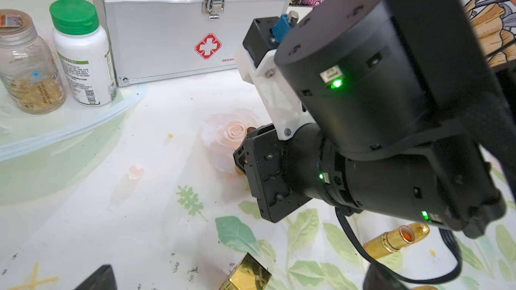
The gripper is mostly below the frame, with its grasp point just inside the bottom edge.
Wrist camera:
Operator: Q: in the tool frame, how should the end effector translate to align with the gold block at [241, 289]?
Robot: 0 cm left, then 8 cm down
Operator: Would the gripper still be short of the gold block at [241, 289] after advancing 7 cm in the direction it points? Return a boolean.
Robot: false
